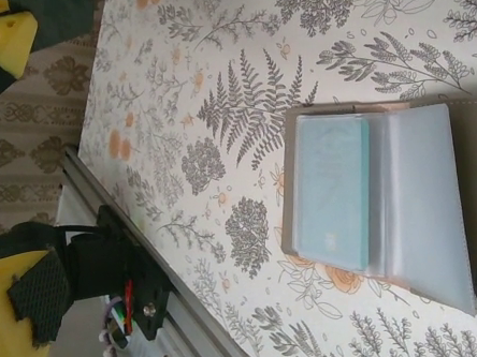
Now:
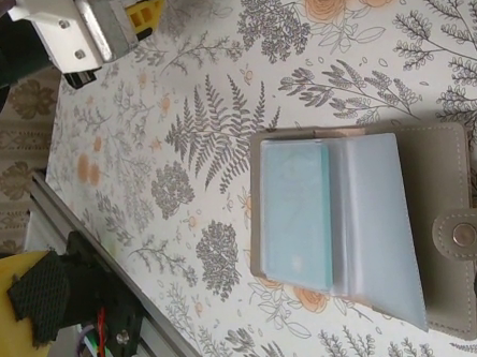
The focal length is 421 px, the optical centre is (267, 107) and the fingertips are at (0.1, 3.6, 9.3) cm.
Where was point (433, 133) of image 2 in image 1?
out of view
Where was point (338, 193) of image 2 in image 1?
[379, 170]
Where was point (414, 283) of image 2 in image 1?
[461, 265]
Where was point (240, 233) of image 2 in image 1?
[271, 210]
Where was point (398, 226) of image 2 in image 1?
[446, 204]
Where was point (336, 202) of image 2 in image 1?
[376, 179]
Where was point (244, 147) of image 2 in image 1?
[278, 123]
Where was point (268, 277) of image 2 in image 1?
[299, 255]
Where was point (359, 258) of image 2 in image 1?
[398, 239]
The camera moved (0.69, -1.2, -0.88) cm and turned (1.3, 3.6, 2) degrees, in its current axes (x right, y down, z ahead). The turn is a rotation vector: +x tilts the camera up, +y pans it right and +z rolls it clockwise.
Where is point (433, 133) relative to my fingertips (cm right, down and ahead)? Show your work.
Same point in image 1: out of view, so can't triangulate
Depth by eye ≈ 21.8 cm
Right of the camera = (x - centre x) × depth / focal length = (433 - 267) × 21.8 / 421 = 8.6 cm
Down from the camera = (y - centre y) × depth / focal length = (133 - 107) × 21.8 / 421 = 1.3 cm
Offset = (right, down, depth) - fingertips = (8.6, 1.3, 21.8) - (0.1, 3.6, 9.3) = (8.5, -2.3, 12.5) cm
Between the fingers? no
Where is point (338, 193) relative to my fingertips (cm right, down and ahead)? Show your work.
Same point in image 1: (379, 170)
Lens distortion: small
With the camera's turn undone = (379, 170) rotated by (-1.3, -3.6, -2) degrees = (354, 175)
Parallax in y = 175 - 193 = -18 px
Pixels from centre = 175 - 107 = 68 px
Depth = (focal length × move down - pixels from centre × move ahead) / parallax = (421 × (-1.2) - 68 × (-0.88)) / (-18) = (-505.2 - (-59.84)) / (-18) = -445.36 / (-18) = 24.7 cm
Right of the camera = (x - centre x) × depth / focal length = (338 - 267) × 24.7 / 421 = 4.2 cm
Down from the camera = (y - centre y) × depth / focal length = (193 - 107) × 24.7 / 421 = 5.0 cm
Offset = (right, down, depth) - fingertips = (4.2, 5.0, 24.7) - (0.1, 3.6, 9.3) = (4.1, 1.4, 15.4) cm
Between the fingers? no
